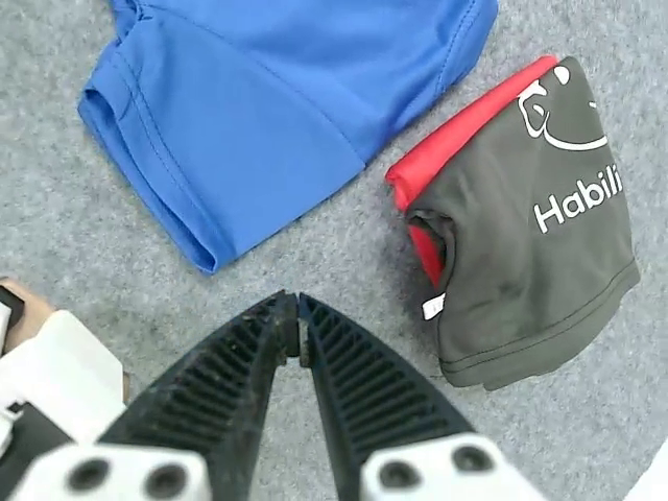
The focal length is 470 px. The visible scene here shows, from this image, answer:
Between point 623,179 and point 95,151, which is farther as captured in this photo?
point 623,179

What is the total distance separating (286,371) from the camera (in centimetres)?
27.9

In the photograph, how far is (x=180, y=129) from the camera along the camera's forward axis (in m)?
0.23

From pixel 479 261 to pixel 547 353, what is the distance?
0.09 meters

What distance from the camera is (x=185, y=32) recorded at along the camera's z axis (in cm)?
22.8

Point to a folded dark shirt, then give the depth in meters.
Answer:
(533, 208), 0.290 meters

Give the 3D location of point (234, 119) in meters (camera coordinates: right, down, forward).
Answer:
(-0.048, -0.064, 0.245)

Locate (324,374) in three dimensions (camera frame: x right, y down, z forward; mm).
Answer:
(-1, 29, 104)

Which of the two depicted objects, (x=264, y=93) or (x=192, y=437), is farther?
(x=264, y=93)

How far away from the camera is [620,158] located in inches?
13.87

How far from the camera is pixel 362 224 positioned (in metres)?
0.28

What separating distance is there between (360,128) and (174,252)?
0.389 feet

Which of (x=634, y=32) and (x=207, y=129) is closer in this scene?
(x=207, y=129)

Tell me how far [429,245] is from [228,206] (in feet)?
0.39

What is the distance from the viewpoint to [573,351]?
0.30 m

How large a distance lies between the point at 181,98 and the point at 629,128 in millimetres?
318

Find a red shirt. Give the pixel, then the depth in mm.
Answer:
[459, 136], 271 mm

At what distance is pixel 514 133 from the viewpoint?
27.3cm

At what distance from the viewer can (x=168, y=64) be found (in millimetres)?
228
